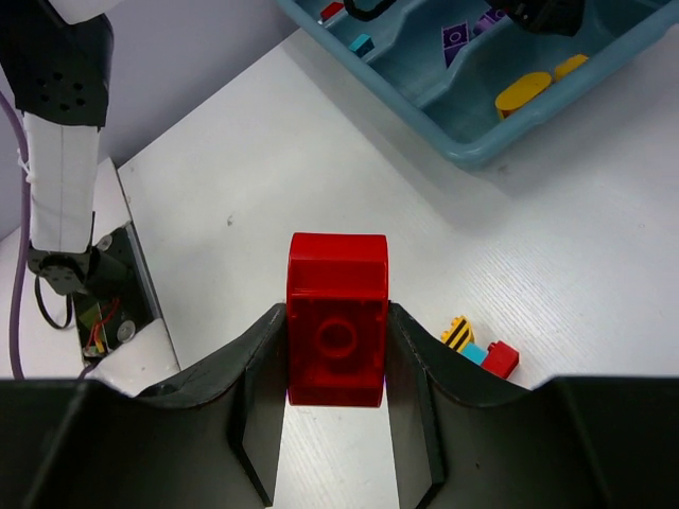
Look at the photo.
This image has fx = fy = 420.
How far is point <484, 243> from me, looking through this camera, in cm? 43.0 cm
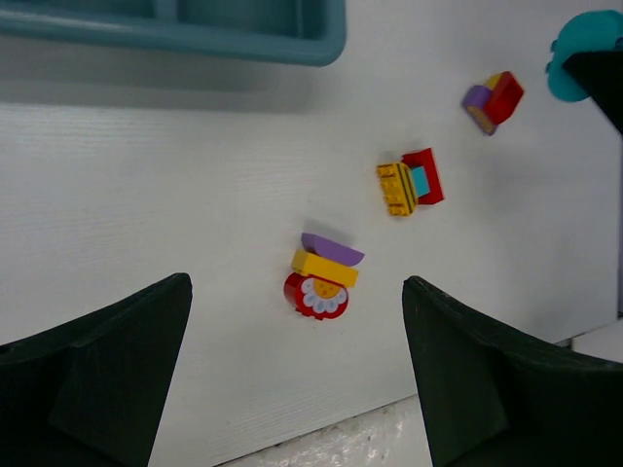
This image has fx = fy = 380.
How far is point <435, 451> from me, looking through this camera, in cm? 10.9 cm
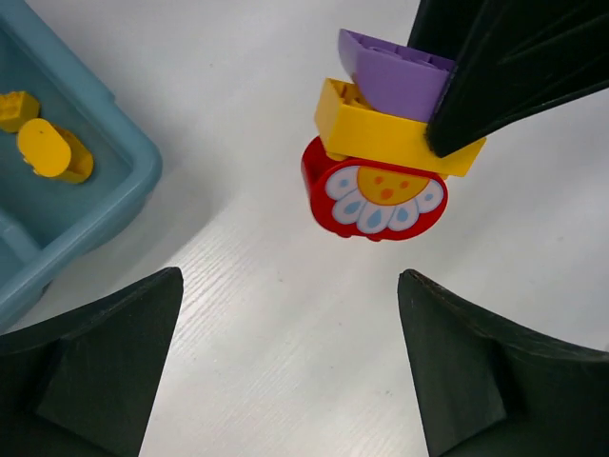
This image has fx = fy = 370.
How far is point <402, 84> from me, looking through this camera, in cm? 13.0 cm
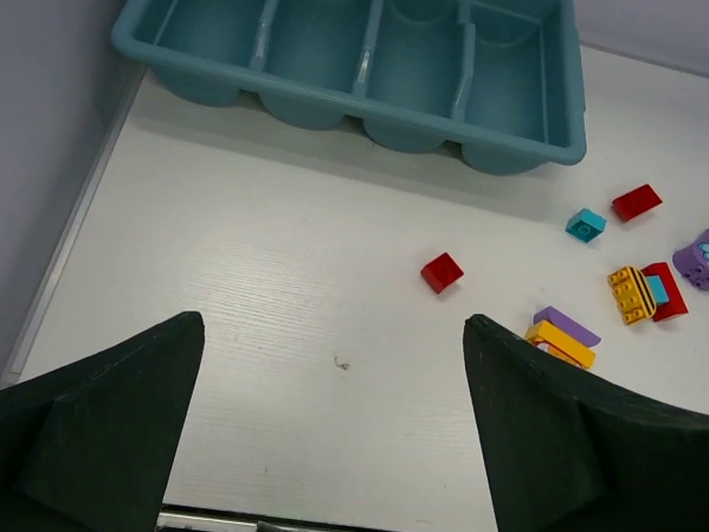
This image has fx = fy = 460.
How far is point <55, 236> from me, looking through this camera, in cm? 46.6 cm
